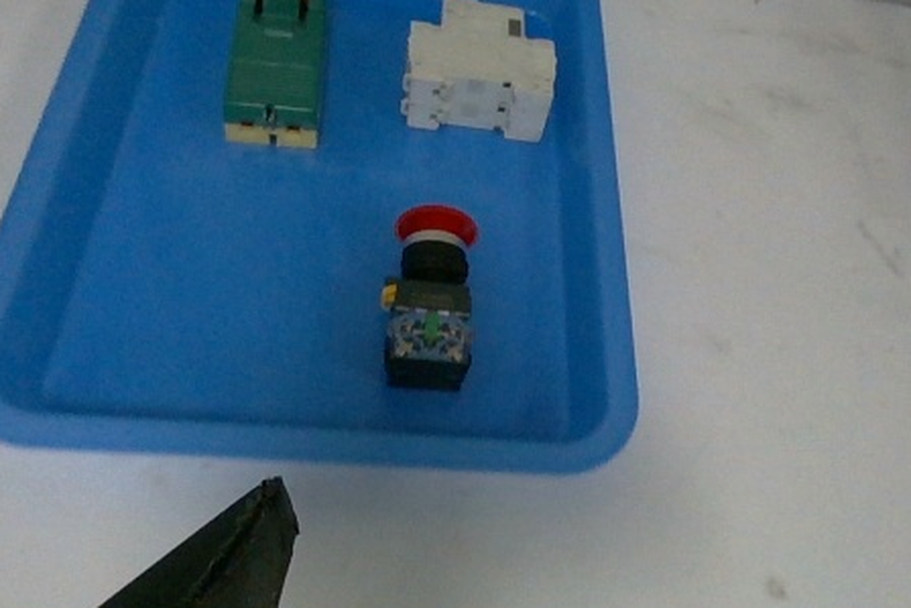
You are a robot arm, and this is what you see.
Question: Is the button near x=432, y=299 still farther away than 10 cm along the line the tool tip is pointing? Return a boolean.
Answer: True

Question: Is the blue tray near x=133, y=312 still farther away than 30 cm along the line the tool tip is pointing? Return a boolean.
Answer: False

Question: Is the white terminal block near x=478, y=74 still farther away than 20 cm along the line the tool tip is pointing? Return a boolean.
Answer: True

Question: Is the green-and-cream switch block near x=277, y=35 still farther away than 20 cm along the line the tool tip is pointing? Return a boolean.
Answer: True

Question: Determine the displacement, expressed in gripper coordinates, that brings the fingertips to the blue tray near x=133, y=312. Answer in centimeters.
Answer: 18.1 to the left, then 10.1 down, then 22.5 forward

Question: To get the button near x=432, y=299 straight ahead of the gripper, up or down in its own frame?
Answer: down

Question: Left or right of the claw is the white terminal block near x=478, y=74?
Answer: left

